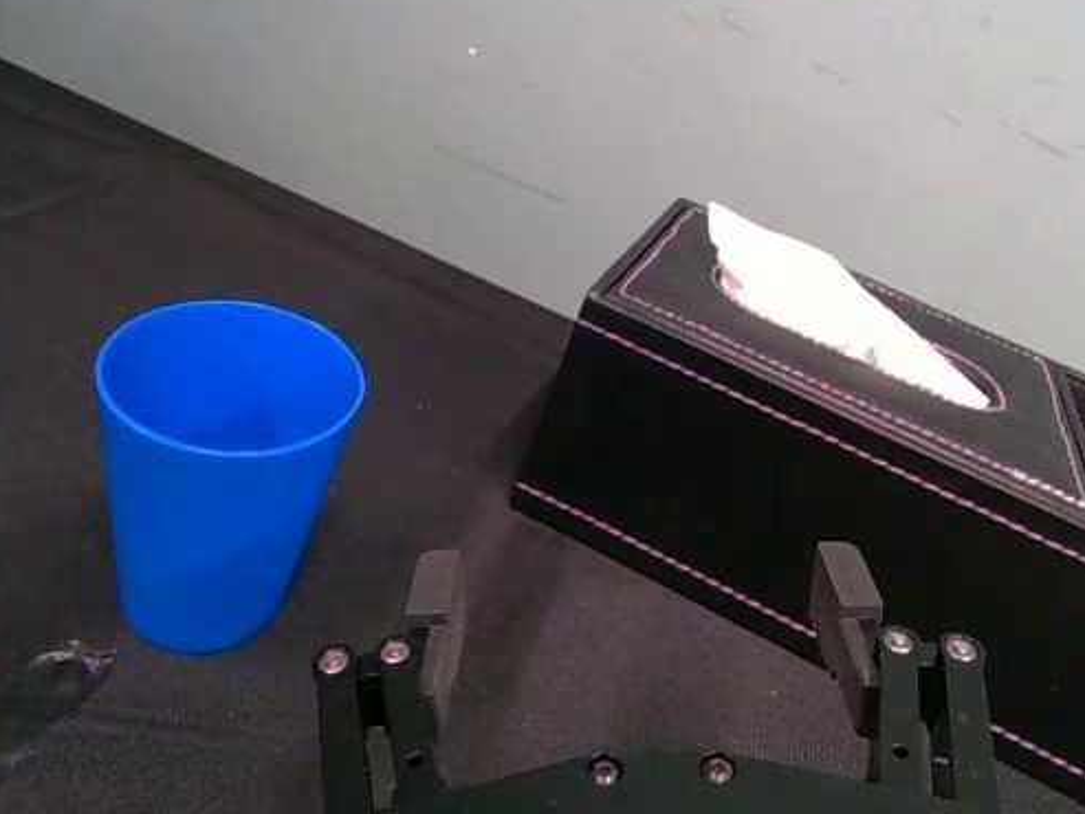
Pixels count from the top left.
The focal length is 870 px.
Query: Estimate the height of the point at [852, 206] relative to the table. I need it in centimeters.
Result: 4.7
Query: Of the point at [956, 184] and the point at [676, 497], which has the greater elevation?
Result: point at [956, 184]
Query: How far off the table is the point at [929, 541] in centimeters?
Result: 6.9
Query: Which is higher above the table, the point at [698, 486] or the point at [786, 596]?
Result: point at [698, 486]
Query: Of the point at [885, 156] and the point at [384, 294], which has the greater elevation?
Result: point at [885, 156]
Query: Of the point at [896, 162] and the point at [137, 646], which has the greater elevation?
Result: point at [896, 162]
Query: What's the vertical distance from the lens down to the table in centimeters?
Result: 22.3
